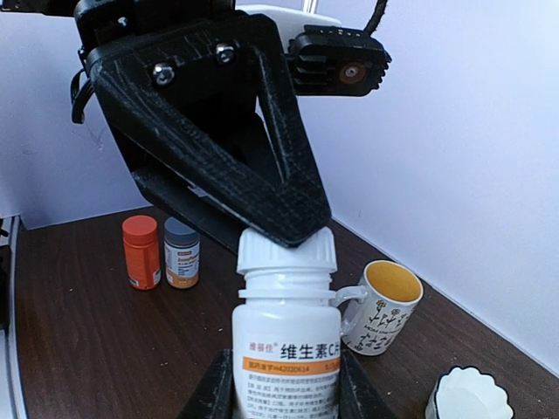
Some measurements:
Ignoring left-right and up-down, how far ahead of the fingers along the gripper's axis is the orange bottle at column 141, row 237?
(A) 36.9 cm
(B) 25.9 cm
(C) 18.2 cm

(B) 25.9 cm

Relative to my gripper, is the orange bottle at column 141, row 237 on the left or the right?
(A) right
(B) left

(B) left

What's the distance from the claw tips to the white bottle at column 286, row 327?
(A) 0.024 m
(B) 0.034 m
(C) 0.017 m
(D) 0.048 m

(B) 0.034 m

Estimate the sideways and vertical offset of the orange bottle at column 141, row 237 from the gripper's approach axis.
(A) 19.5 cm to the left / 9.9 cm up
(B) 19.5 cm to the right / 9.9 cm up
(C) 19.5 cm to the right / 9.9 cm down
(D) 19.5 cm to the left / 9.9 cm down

(D) 19.5 cm to the left / 9.9 cm down

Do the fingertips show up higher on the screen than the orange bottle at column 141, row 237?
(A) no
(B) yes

(A) no

